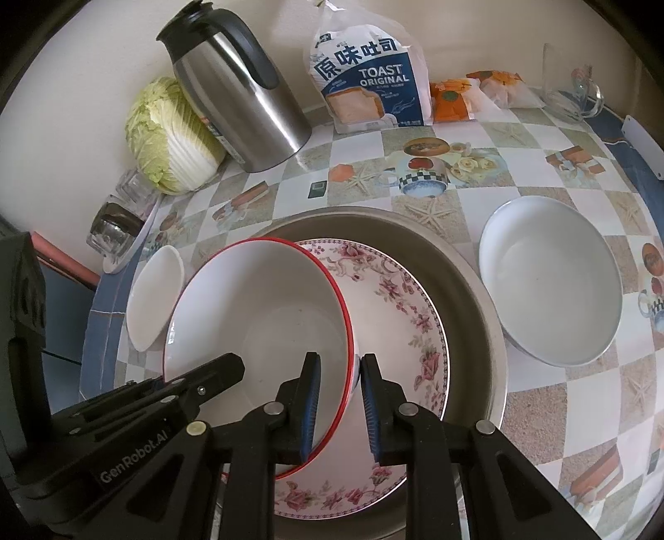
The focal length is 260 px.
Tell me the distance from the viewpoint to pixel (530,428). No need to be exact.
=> 12 cm
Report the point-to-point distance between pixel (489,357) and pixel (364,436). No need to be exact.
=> 8 cm
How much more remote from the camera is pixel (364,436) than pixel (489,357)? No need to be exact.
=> 3 cm
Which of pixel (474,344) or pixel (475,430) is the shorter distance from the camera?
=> pixel (475,430)
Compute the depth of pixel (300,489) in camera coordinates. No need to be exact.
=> 12 cm
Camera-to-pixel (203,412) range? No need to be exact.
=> 12 cm
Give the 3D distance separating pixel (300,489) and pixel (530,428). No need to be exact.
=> 16 cm
